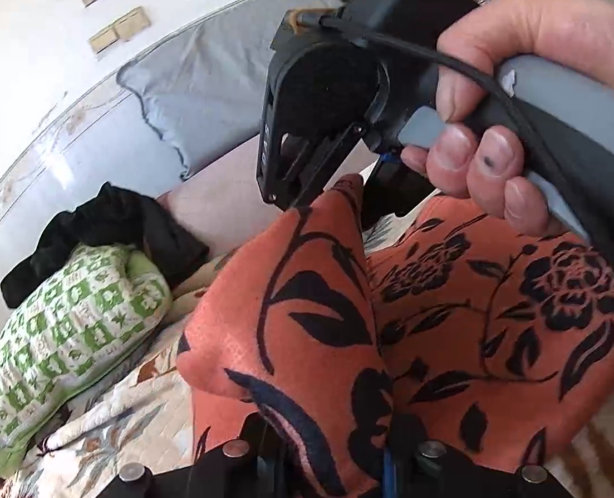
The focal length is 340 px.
Operator: Need depth of the garment at x=470, y=315 from the camera. (in m)
Robot: The picture puts the garment at x=470, y=315 at a depth of 0.174 metres.
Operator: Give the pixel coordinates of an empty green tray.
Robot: I'd need a view that shows the empty green tray, and this one doesn't.
